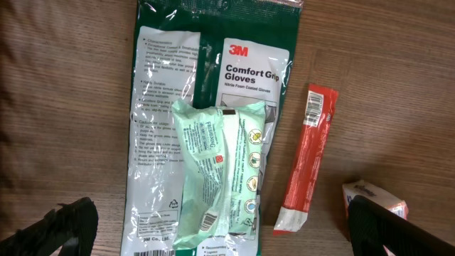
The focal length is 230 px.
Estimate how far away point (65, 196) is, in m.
0.211
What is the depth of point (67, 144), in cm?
20.5
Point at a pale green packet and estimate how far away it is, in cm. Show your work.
Position in the image: (220, 130)
Edges: (218, 107), (218, 235)
Size in pixels = 235 − 107 = 128 px
Physical size ≈ 10.9 cm
Distance from the camera = focal length × physical size ÷ size in pixels = 230 × 10.9 ÷ 128 = 19.6 cm
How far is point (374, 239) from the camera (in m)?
0.078
